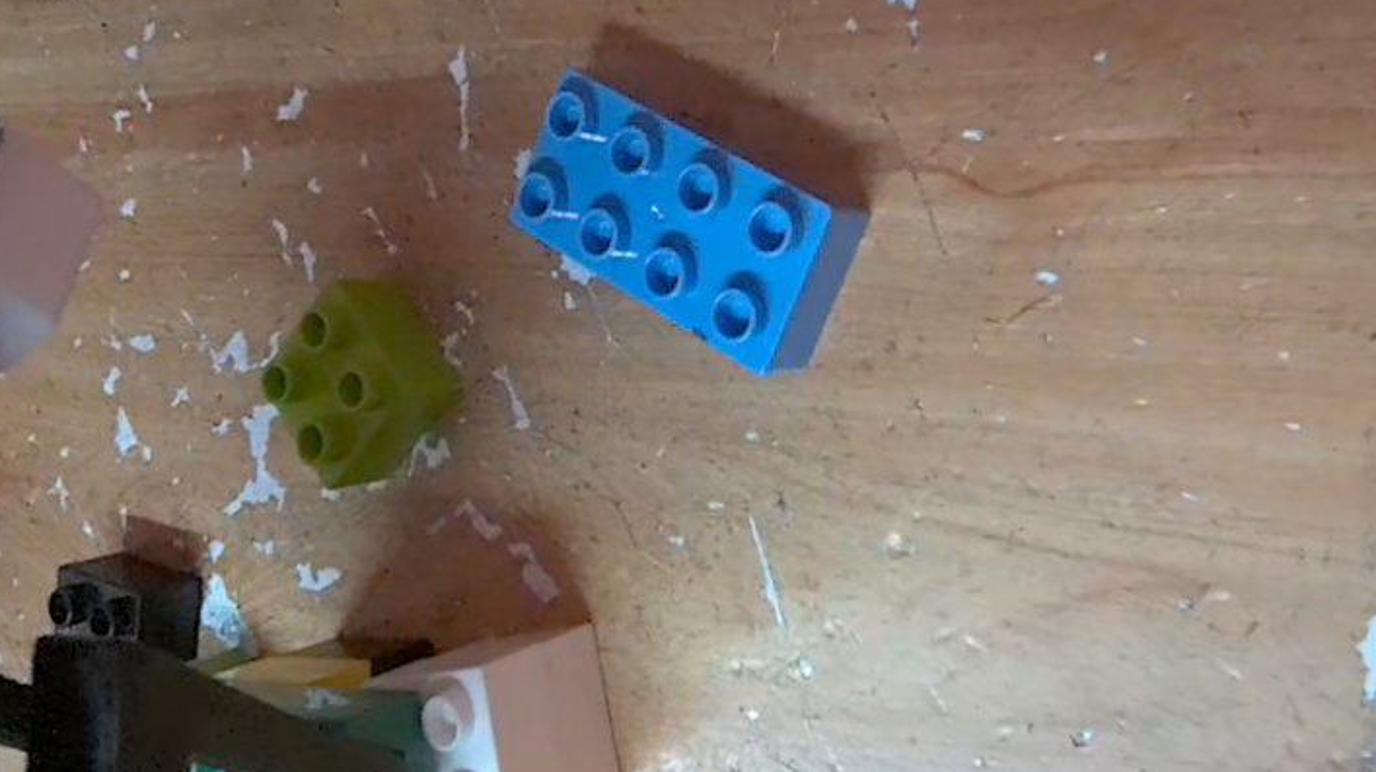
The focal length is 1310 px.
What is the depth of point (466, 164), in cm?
29.4
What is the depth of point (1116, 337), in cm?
22.3
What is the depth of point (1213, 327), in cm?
21.5
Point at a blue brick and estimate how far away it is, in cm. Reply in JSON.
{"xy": [635, 197], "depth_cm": 24.8}
